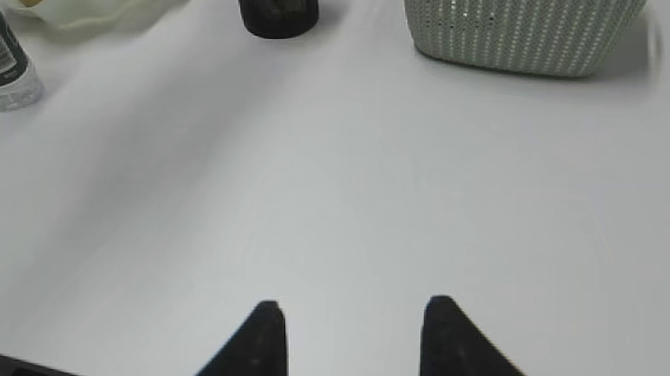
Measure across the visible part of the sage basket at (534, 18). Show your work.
Physical size ≈ 17.9 cm
Edge pixels: (407, 19), (633, 19)
Size in the image = 633 − 407 = 226 px
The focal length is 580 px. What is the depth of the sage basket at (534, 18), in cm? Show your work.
Depth = focal length × physical size ÷ size in the image = 580 × 17.9 ÷ 226 = 45.9 cm
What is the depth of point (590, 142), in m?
0.459
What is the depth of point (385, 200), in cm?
42.7
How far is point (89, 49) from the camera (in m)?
0.547
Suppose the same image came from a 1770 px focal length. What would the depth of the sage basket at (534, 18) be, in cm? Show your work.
Depth = focal length × physical size ÷ size in the image = 1770 × 17.9 ÷ 226 = 140.2 cm
